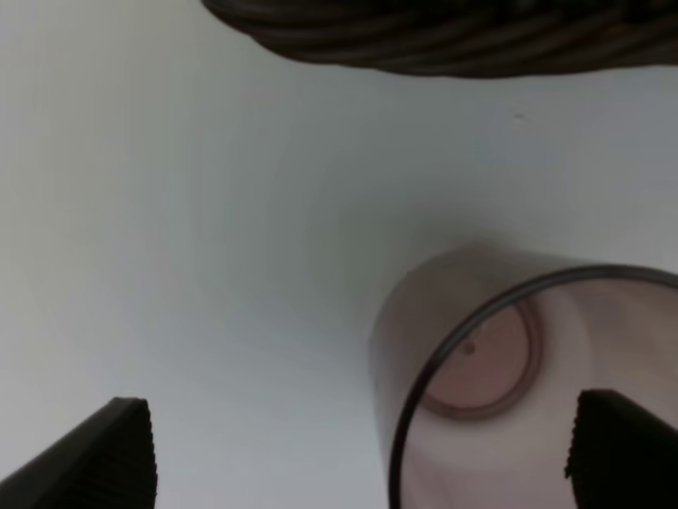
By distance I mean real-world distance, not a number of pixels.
How far would I have to move to get from point <405, 171> to point <9, 437> in a straight line? 14.5 cm
is the cup at <498, 393> more distant from the lens than point <119, 481>
Reply YES or NO. YES
Give an estimate of the distance between the cup at <498, 393> and point <272, 20>. 13.2 cm
